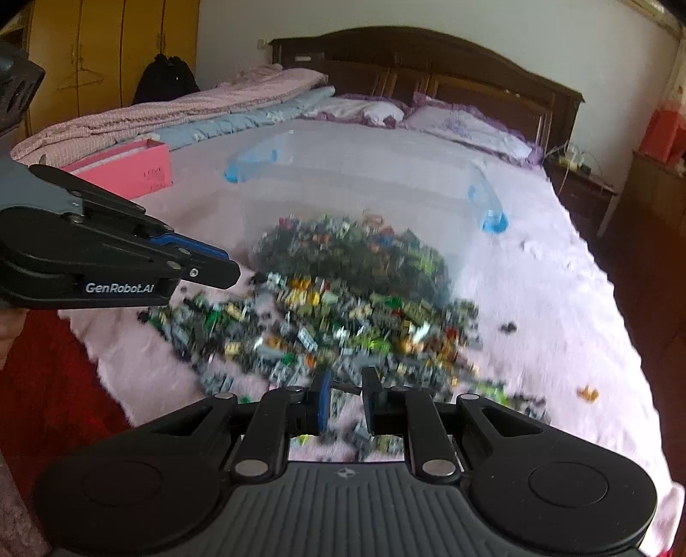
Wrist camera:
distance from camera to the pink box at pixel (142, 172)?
~52.2 centimeters.
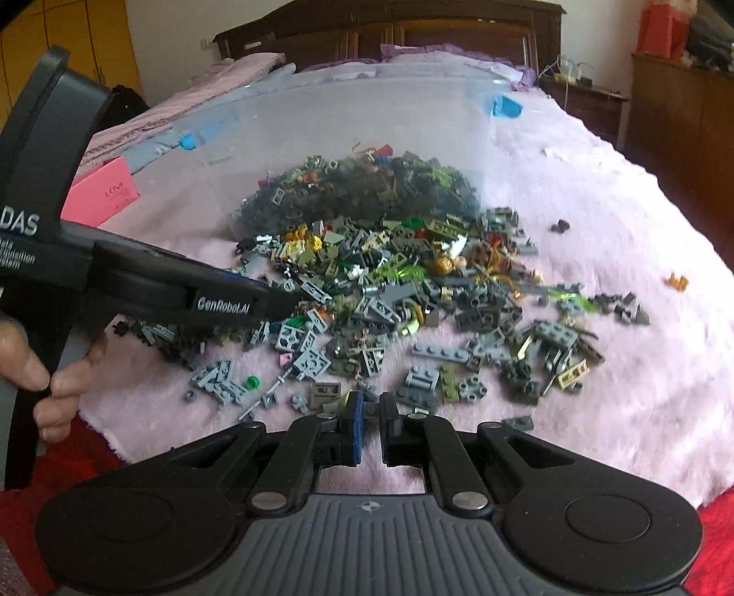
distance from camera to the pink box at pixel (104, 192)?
~45.1 centimeters.
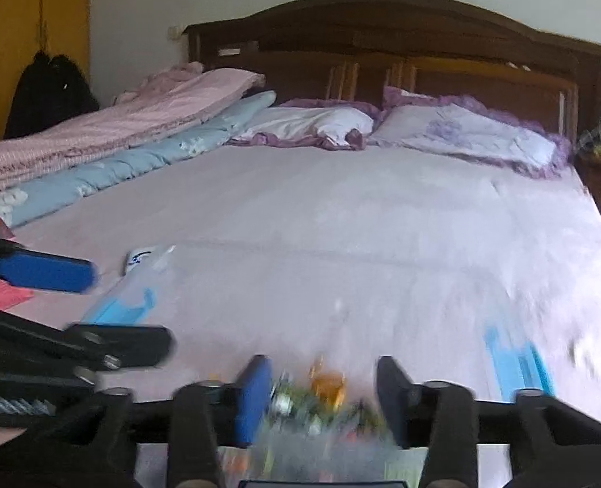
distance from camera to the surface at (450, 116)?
~160.0 centimeters.
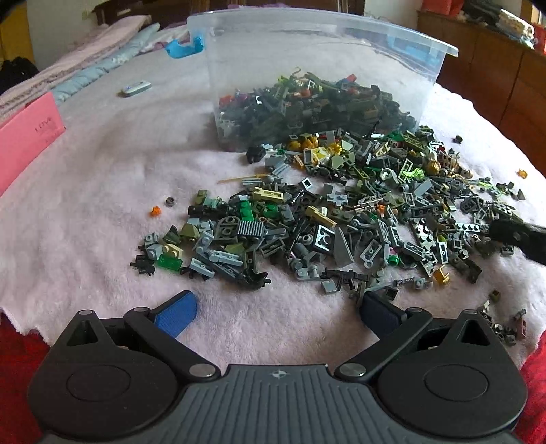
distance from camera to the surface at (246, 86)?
~19.9 centimeters.
